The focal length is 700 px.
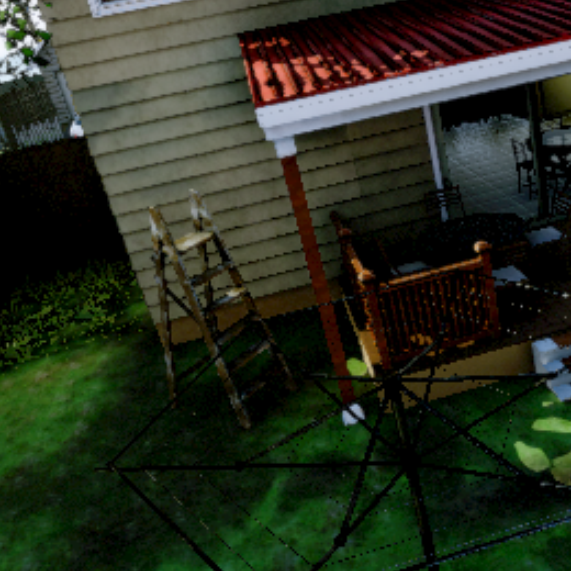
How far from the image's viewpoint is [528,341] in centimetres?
670

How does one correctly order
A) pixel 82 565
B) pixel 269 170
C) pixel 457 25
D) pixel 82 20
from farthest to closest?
pixel 269 170, pixel 82 20, pixel 457 25, pixel 82 565

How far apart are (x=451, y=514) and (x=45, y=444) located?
4.74 metres

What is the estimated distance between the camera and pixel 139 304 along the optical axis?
11544mm

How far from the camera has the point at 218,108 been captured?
868 centimetres

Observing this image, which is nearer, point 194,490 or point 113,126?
point 194,490

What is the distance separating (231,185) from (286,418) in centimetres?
319

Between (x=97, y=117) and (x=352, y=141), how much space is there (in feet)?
9.85

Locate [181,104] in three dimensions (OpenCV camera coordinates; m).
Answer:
(-1.17, -2.15, 8.64)

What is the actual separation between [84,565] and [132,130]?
4.87m

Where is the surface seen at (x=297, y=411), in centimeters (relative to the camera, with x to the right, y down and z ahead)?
(16, 130, 736)

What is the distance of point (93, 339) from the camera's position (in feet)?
34.7

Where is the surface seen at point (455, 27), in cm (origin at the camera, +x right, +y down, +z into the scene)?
(166, -251, 662)

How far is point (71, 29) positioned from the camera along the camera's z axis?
8.31 m

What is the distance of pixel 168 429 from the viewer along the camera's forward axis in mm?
7753

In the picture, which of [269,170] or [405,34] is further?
[269,170]

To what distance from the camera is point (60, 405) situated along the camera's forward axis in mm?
8963

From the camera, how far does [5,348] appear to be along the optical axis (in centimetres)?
1121

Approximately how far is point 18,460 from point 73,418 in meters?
0.74

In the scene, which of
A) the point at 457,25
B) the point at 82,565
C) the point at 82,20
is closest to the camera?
the point at 82,565

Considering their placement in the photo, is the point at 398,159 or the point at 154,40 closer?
the point at 154,40

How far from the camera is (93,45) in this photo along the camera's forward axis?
27.5 ft

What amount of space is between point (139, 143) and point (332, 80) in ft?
11.9
